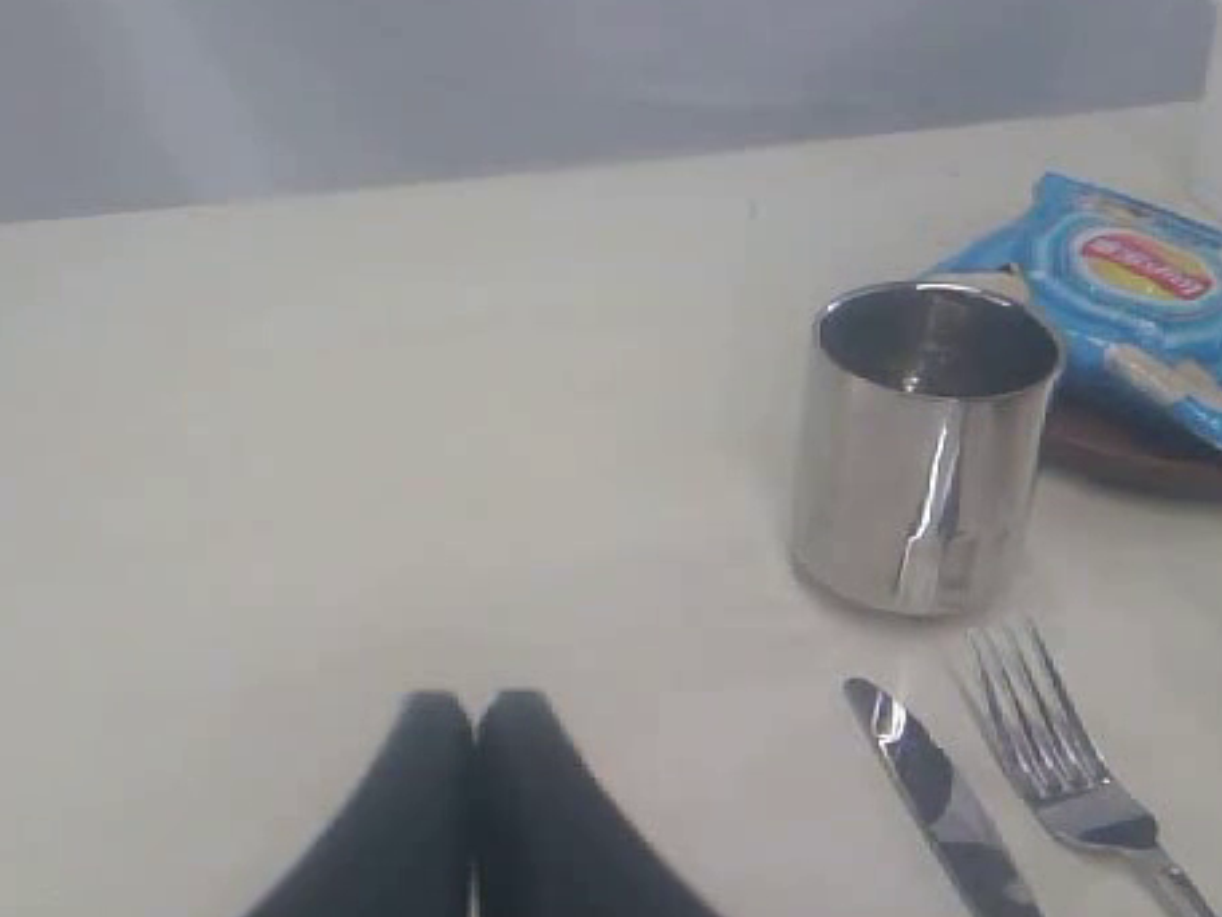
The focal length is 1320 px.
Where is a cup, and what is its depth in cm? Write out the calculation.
Position in the image: (883, 508)
Edges: (893, 609), (947, 286)
Apparent size = √((947 − 893)² + (609 − 286)²) = 327 px
Real size ≈ 9.6 cm
Depth = focal length × real size / apparent size = 1320 × 9.6 / 327 = 38.8 cm
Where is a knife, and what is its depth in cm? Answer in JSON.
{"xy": [936, 795], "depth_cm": 33.3}
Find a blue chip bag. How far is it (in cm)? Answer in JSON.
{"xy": [1193, 325], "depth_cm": 45.4}
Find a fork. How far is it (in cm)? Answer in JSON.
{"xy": [1027, 714], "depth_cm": 35.3}
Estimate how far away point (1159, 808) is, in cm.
32.9
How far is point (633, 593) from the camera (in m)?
0.401
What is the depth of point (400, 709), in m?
0.363
